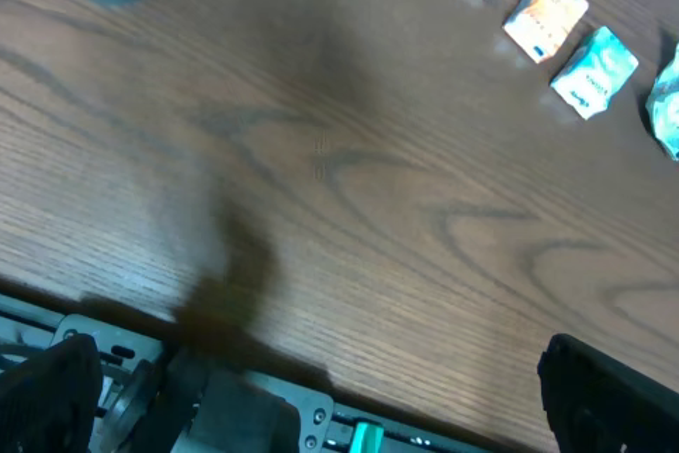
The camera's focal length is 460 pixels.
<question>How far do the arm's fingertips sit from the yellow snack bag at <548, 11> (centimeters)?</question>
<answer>Approx. 44.7 cm</answer>
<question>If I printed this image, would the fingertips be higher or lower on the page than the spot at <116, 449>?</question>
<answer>Higher</answer>
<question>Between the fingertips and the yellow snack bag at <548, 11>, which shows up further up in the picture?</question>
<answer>The yellow snack bag at <548, 11></answer>
